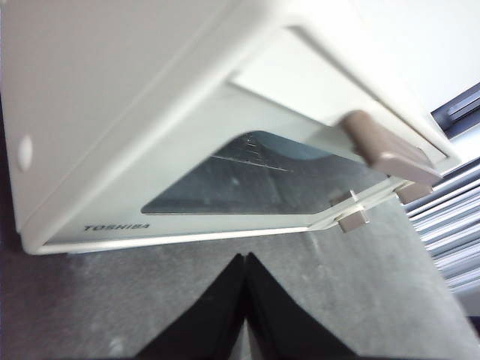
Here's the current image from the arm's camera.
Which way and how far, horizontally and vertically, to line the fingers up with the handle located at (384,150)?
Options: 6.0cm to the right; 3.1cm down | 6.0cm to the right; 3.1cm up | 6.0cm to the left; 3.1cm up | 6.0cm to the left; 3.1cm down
6.0cm to the right; 3.1cm up
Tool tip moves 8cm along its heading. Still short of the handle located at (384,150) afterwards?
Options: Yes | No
No
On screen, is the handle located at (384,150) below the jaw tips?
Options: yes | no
no
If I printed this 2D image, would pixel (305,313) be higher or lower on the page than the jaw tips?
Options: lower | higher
lower
